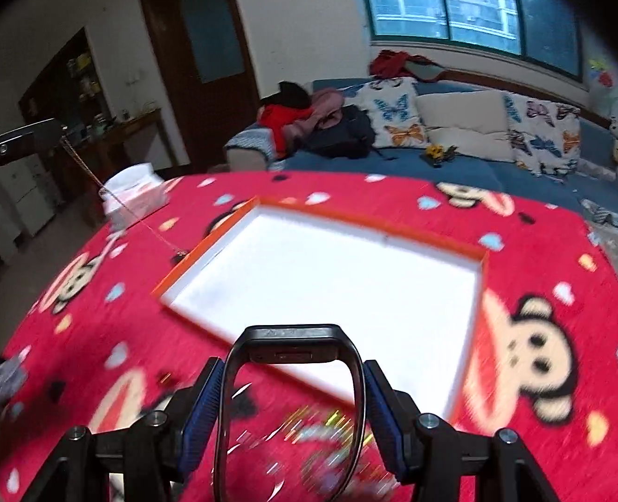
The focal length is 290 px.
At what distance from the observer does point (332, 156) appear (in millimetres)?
1425

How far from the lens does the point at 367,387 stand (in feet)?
0.33

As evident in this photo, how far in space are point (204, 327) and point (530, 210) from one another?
0.48m

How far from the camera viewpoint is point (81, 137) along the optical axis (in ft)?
8.51

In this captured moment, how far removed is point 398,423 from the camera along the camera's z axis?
0.07 meters

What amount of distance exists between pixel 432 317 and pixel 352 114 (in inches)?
57.44

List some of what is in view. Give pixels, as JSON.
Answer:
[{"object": "black smart watch band", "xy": [290, 351]}, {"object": "red monkey-print cloth", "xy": [537, 337]}, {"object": "chain", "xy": [122, 205]}]

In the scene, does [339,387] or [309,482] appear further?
[339,387]

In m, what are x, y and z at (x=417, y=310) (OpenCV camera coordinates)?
(0.100, 0.052, 0.245)

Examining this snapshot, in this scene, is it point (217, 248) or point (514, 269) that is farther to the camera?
point (217, 248)

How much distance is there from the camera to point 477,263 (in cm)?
26.7

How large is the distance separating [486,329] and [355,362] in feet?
0.60

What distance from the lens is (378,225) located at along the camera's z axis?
0.32 meters

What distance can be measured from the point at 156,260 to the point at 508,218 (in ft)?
1.65

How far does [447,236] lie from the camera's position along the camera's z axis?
320 millimetres

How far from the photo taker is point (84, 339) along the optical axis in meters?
0.26

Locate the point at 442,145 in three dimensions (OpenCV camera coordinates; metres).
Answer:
(0.755, -0.619, 1.432)

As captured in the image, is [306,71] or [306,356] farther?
[306,71]
